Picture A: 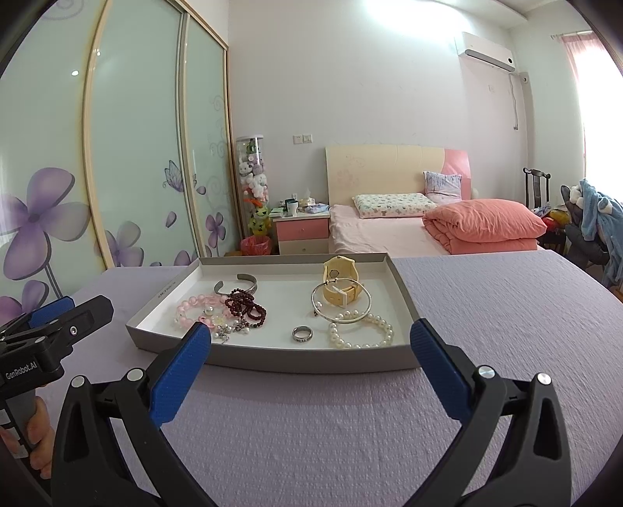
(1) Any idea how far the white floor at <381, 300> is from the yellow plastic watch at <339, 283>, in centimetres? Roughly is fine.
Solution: 6 cm.
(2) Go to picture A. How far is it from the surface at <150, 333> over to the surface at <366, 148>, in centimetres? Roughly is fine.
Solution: 219 cm.
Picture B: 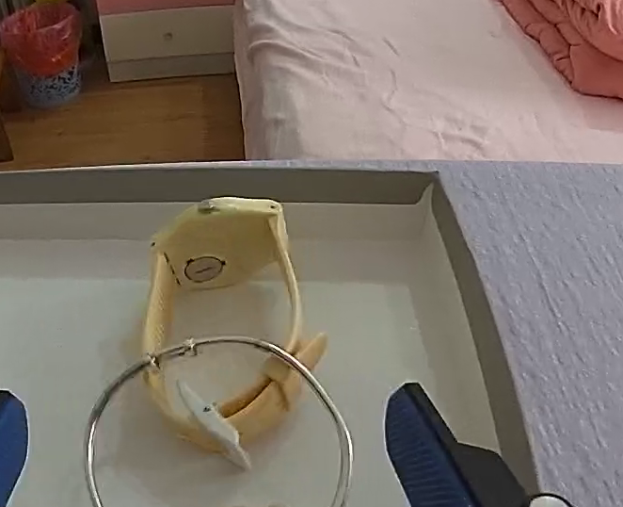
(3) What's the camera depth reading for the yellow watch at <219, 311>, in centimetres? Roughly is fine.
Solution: 20 cm.
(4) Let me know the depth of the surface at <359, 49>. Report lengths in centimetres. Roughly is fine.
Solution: 105 cm.
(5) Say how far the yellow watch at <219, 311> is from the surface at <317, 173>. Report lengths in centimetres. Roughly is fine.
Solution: 6 cm.
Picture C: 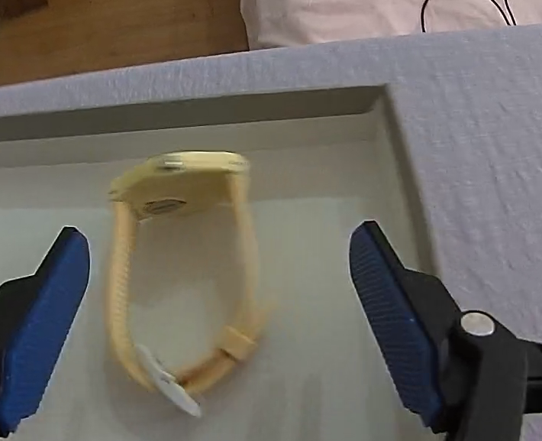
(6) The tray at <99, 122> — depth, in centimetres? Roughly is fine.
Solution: 17 cm.
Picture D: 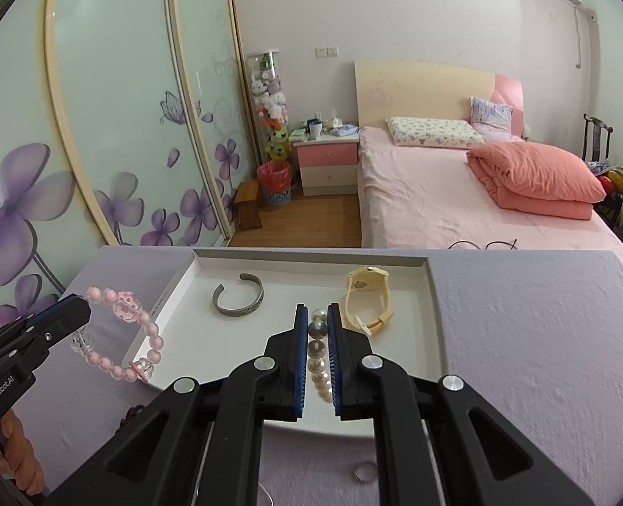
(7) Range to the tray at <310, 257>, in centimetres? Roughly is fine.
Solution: 33 cm.
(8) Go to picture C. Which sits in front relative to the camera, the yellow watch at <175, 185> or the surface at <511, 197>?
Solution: The yellow watch at <175, 185>.
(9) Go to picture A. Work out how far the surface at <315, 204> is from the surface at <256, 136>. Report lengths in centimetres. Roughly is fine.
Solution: 80 cm.
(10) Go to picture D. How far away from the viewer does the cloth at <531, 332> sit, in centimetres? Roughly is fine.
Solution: 22 cm.
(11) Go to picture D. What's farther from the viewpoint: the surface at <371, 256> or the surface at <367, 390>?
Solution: The surface at <371, 256>.
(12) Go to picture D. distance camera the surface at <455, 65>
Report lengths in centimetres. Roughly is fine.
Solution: 144 cm.
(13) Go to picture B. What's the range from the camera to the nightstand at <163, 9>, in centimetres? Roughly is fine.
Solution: 164 cm.
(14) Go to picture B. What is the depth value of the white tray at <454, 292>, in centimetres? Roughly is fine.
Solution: 19 cm.
